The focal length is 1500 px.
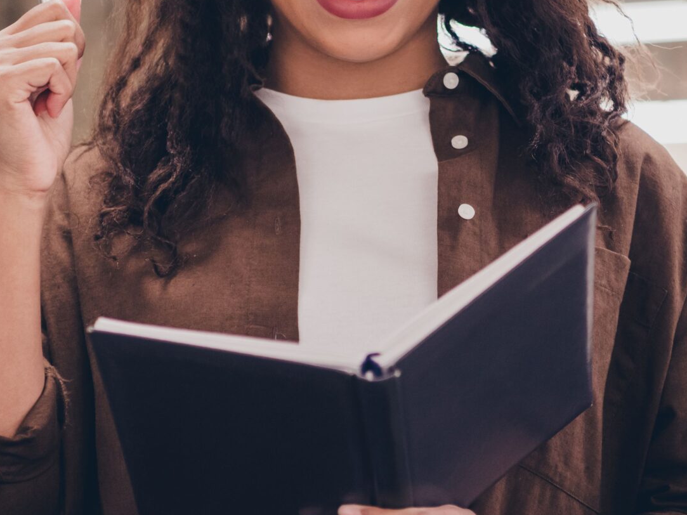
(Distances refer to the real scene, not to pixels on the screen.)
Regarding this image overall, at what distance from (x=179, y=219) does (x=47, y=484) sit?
24cm

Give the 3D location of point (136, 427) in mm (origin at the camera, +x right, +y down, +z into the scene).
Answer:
(-146, 120, 1055)

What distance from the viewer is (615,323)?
1.20m

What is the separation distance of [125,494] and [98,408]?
0.24ft

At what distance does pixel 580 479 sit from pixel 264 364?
34 centimetres

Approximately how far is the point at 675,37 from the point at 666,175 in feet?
15.7

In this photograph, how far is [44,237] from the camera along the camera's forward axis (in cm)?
124

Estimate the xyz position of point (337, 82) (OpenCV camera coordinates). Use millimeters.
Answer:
(-5, -150, 1279)

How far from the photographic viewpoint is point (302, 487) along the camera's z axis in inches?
40.3

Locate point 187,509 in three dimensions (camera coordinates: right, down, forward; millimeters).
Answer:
(-112, 181, 1081)

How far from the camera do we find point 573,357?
1082 millimetres

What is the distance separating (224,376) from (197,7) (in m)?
0.49

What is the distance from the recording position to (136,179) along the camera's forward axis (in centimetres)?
124

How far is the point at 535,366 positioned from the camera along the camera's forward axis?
1052 mm

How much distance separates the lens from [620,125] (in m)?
1.25

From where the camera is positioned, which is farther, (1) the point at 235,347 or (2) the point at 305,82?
(2) the point at 305,82

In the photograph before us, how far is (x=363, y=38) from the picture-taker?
1.22 metres

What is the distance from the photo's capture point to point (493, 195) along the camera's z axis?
48.3 inches

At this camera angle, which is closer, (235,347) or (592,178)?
(235,347)

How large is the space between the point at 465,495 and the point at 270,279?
9.6 inches

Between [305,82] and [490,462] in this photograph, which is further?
[305,82]
